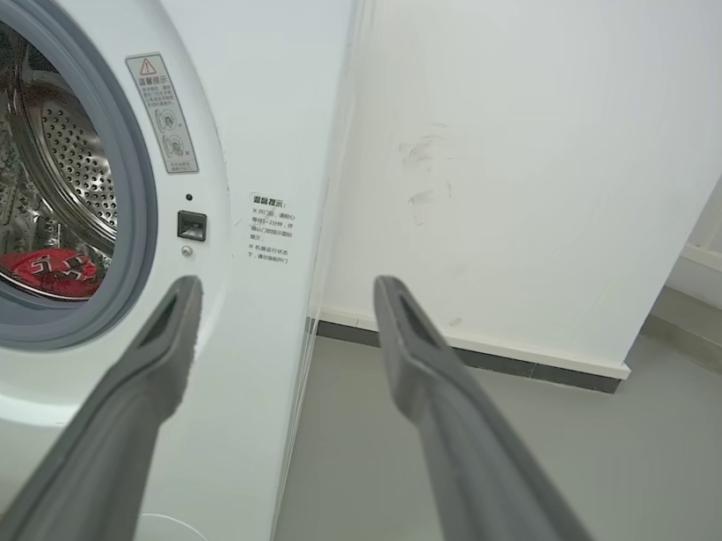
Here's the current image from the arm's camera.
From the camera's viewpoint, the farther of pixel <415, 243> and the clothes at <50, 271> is pixel <415, 243>.
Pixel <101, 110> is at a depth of 27.7 cm.
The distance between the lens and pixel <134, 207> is 31.0 cm.
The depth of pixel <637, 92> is 81.7 cm.
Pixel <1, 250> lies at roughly 57.3 cm from the camera.
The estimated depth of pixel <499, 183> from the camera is 89.4 cm.
